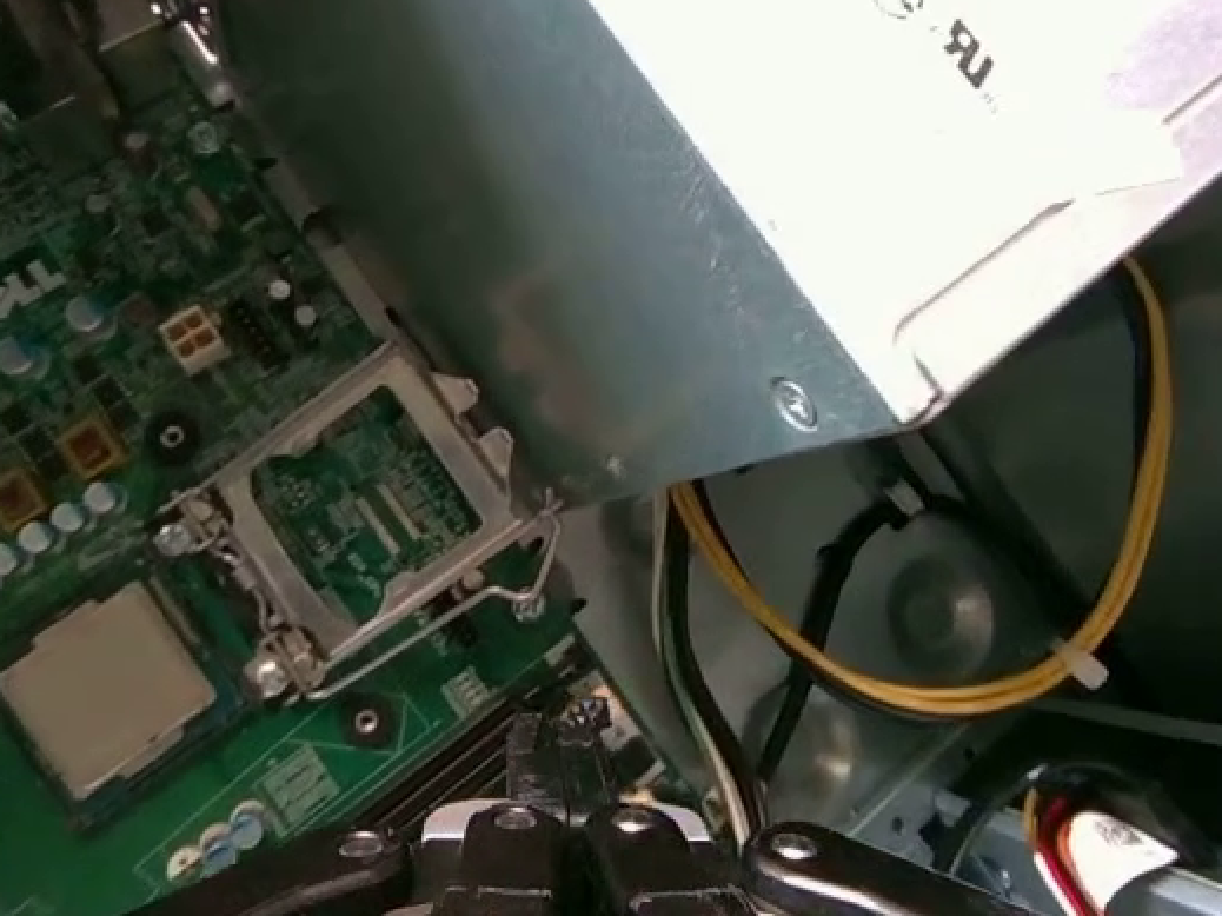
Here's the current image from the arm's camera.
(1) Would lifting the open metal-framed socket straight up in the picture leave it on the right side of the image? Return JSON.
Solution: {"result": "no"}
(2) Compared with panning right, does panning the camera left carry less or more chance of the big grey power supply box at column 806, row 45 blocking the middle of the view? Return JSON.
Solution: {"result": "less"}
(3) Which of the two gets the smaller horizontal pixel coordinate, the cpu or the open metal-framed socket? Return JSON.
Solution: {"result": "the cpu"}
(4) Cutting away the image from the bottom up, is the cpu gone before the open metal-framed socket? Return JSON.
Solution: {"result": "yes"}
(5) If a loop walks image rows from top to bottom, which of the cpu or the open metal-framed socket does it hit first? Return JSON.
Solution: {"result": "the open metal-framed socket"}
